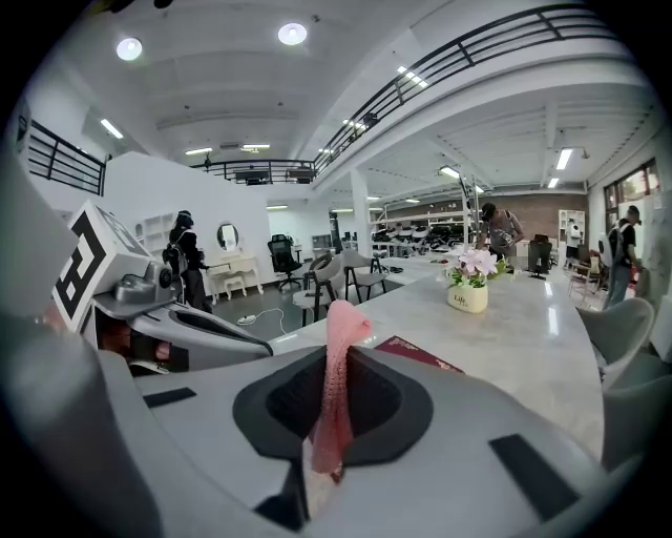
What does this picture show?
A wide-angle view from a gripper holding a pink piece of fabric beside a table in a large, bright indoor space with people in the background.
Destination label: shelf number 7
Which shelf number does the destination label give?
The label gives shelf number 7.
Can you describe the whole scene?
A gripper holds a strip of pink fabric near a pale, glossy table with a flower pot and a dark red flat item on it. Behind it is a large white room with chairs, a dressing table with a mirror, and several people standing around. A balcony with black railings runs above under a ceiling with bright lights.
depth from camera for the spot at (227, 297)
Roughly 9.3 ft.
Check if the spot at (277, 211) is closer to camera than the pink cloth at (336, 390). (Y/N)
N.
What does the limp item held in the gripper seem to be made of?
Soft textured fabric
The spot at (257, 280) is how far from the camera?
Roughly 9.9 ft.
